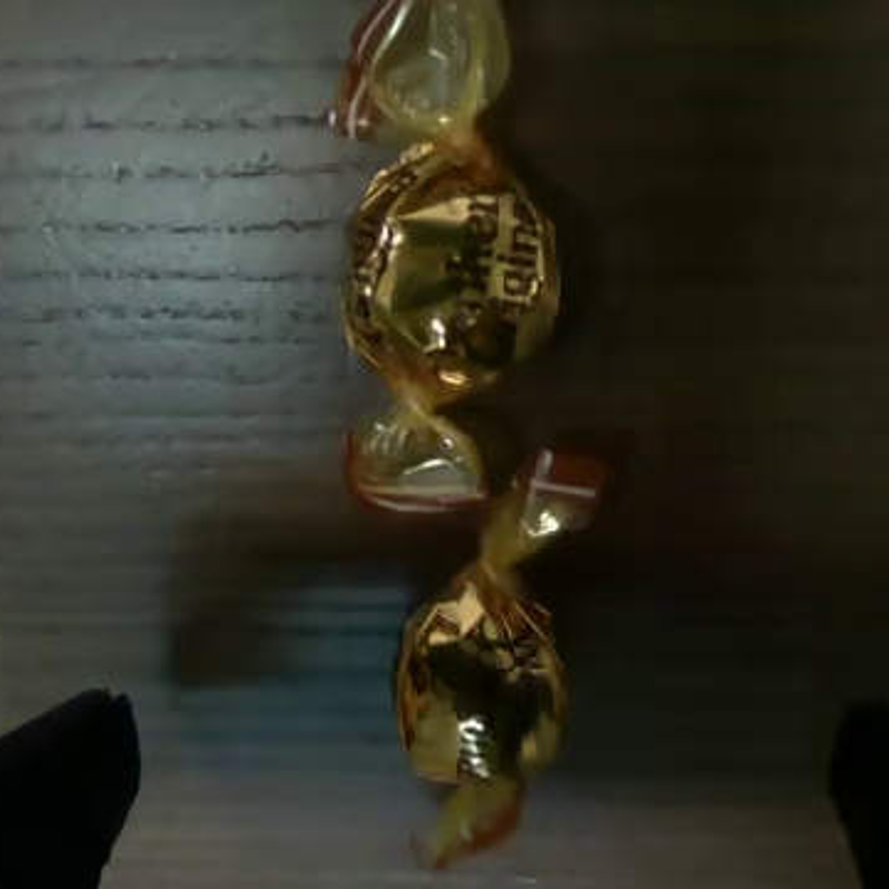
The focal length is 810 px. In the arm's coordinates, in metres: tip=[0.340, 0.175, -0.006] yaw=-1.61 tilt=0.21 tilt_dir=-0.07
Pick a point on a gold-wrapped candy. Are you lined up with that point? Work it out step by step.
Gold-wrapped candy: pixel (482, 682)
Spot straight below the gripper: (494, 700)
Error right in the image: about -0.001 m
Error up in the image: about 0.004 m
Image right, in the arm's axes = (cos(yaw), sin(yaw)) = (cos(-1.61), sin(-1.61)) = (-0.039, -0.999)
Image up, in the arm's axes = (-sin(yaw), cos(yaw)) = (0.999, -0.039)
Move = error right * image right + error up * image up = -0.001 * (-0.039, -0.999) + 0.004 * (0.999, -0.039) = (0.004, 0.001) m
Target = tip + move = (0.340, 0.175) + (0.004, 0.001) = (0.344, 0.176) m
Length of the move = sqrt(0.004^2 + 0.001^2) = 0.004 m
Lined up (within 0.02 m)? 0.004 < 0.02, so yes
